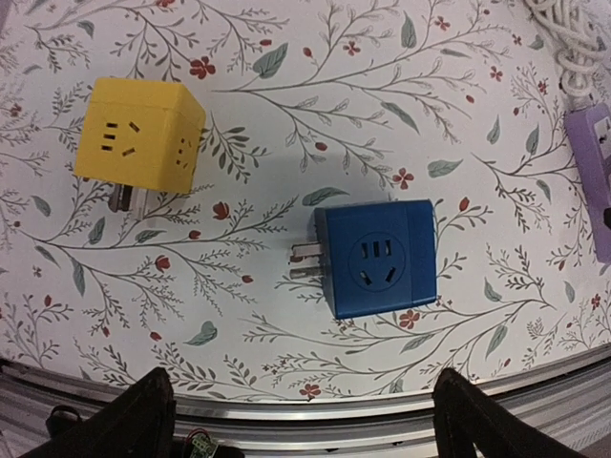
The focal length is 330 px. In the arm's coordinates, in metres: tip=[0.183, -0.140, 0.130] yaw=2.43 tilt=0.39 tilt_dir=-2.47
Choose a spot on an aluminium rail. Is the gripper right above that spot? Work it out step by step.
Aluminium rail: pixel (315, 405)
Going straight down, the gripper lands at: (288, 291)
Gap right in the picture ≈ 0.020 m
Gap up in the picture ≈ -0.097 m
Picture right, in the arm's axes = (cos(yaw), sin(yaw)) = (cos(2.43), sin(2.43)) = (-0.757, 0.653)
Picture up, in the arm's axes = (-sin(yaw), cos(yaw)) = (-0.653, -0.757)
Move = gap right × picture right + gap up × picture up = 0.020 × (-0.757, 0.653) + (-0.097) × (-0.653, -0.757) = (0.048, 0.086) m
Target = tip + move = (0.183, -0.140) + (0.048, 0.086) = (0.231, -0.054) m
Length of the move = √(0.048² + 0.086²) = 0.098 m
Lined up (within 0.02 m)? 0.098 ≥ 0.02, so no
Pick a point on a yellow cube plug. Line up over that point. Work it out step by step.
Yellow cube plug: pixel (141, 136)
Going straight down, the gripper lands at: (288, 291)
Gap right in the picture ≈ -0.079 m
Gap up in the picture ≈ 0.094 m
Picture right, in the arm's axes = (cos(yaw), sin(yaw)) = (cos(2.43), sin(2.43)) = (-0.757, 0.653)
Picture up, in the arm's axes = (-sin(yaw), cos(yaw)) = (-0.653, -0.757)
Move = gap right × picture right + gap up × picture up = -0.079 × (-0.757, 0.653) + 0.094 × (-0.653, -0.757) = (-0.002, -0.123) m
Target = tip + move = (0.183, -0.140) + (-0.002, -0.123) = (0.181, -0.263) m
Length of the move = √((-0.002)² + (-0.123)²) = 0.123 m
Already lined up (within 0.02 m)? 0.123 ≥ 0.02, so no
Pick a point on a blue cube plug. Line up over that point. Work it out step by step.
Blue cube plug: pixel (375, 258)
Going straight down, the gripper lands at: (288, 291)
Gap right in the picture ≈ 0.042 m
Gap up in the picture ≈ 0.032 m
Picture right, in the arm's axes = (cos(yaw), sin(yaw)) = (cos(2.43), sin(2.43)) = (-0.757, 0.653)
Picture up, in the arm's axes = (-sin(yaw), cos(yaw)) = (-0.653, -0.757)
Move = gap right × picture right + gap up × picture up = 0.042 × (-0.757, 0.653) + 0.032 × (-0.653, -0.757) = (-0.053, 0.003) m
Target = tip + move = (0.183, -0.140) + (-0.053, 0.003) = (0.130, -0.137) m
Length of the move = √((-0.053)² + 0.003²) = 0.053 m
Already lined up (within 0.02 m)? 0.053 ≥ 0.02, so no
